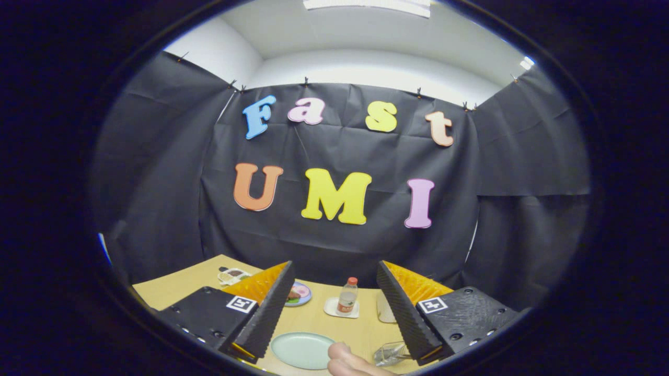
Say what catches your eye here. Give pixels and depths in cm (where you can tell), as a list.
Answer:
- white cup [385, 309]: 43.2 cm
- pale green plate [301, 349]
- red cap [353, 281]: 45.2 cm
- table [334, 324]
- colourful plate [299, 294]: 57.1 cm
- small dish [234, 274]: 59.5 cm

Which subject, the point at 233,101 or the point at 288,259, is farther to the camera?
the point at 233,101

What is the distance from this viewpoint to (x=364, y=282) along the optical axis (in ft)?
2.567

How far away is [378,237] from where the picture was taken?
81.3 centimetres

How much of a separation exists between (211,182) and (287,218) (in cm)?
61.0

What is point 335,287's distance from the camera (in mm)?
694

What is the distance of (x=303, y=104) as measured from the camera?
999mm

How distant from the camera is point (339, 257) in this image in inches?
31.99

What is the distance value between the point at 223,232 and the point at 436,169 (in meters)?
1.356

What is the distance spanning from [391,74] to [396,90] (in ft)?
0.839

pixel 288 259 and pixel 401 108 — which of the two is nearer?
pixel 288 259

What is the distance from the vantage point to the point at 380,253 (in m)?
0.801

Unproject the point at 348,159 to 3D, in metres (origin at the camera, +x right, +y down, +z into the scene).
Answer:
(0.052, -0.208, 0.911)

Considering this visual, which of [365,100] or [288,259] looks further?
[365,100]

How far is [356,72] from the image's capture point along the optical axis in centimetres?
104.5

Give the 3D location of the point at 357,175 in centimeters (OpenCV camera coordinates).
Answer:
(9.4, -10.2, 88.7)

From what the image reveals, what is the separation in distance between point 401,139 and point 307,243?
0.861 m

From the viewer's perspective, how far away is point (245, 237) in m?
0.846
